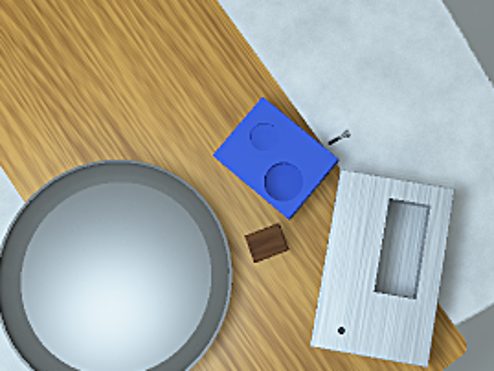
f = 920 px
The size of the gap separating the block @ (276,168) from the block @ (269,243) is 0.8 cm.
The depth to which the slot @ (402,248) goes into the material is 3.6 cm.
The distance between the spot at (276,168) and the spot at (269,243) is 6.7 cm.
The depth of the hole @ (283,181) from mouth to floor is 1.1 cm.
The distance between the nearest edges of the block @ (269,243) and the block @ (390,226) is 3.3 cm.
